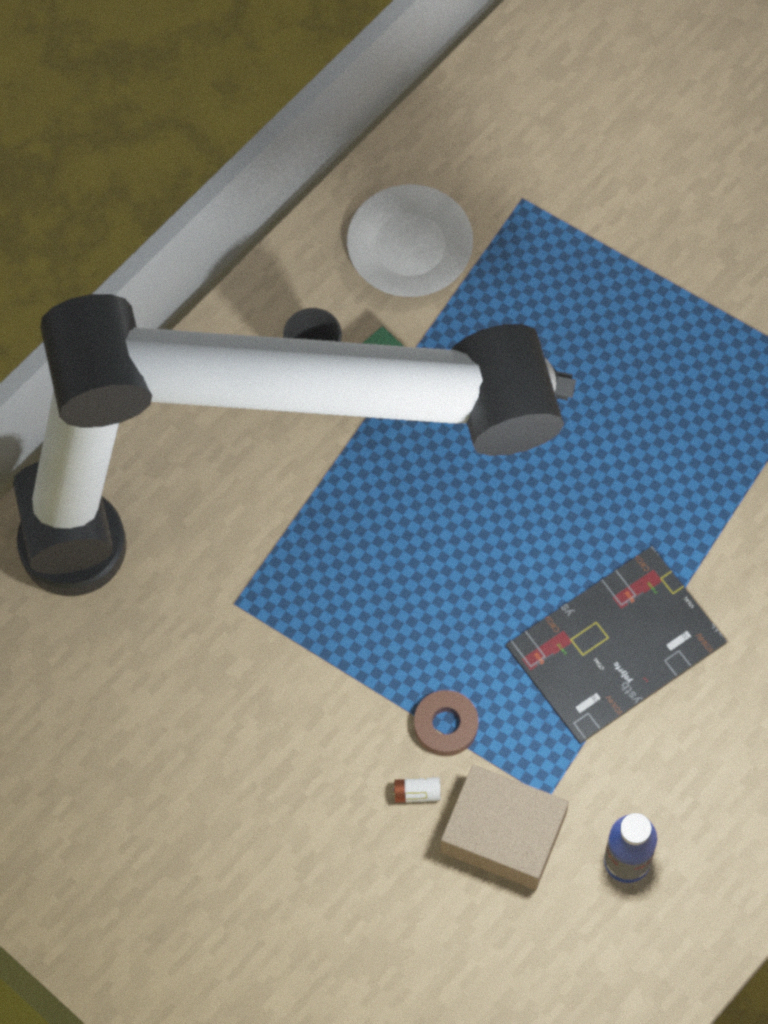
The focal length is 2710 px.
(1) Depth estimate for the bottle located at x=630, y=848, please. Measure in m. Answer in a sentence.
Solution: From the look of it, the bottle located at x=630, y=848 is 2.85 meters from the camera.
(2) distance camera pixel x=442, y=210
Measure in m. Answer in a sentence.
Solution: Relative to the camera, pixel x=442, y=210 sits at a depth of 3.25 meters.
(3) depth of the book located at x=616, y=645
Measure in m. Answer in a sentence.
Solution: Along the camera's viewing axis, the book located at x=616, y=645 is 3.04 meters out.
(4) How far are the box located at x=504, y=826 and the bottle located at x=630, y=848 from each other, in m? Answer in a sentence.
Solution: The vector from the box located at x=504, y=826 to the bottle located at x=630, y=848 has a length of 0.15 meters.
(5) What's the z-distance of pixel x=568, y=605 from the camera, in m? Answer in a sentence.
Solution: Relative to the camera, pixel x=568, y=605 sits at a depth of 3.06 meters.
